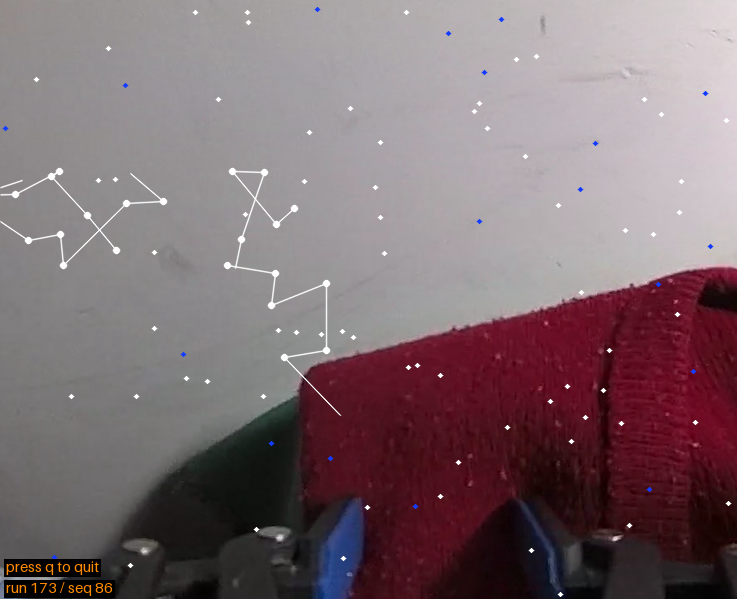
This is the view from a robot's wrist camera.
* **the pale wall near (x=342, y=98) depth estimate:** 16.5 cm
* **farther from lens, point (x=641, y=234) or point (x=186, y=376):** point (x=186, y=376)
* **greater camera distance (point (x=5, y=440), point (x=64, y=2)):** point (x=5, y=440)
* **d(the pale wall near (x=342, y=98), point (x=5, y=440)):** 22.3 cm
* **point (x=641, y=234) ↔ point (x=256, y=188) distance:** 12.8 cm
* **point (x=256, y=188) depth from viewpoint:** 18.2 cm
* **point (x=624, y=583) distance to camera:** 8.0 cm
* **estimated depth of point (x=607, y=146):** 17.6 cm
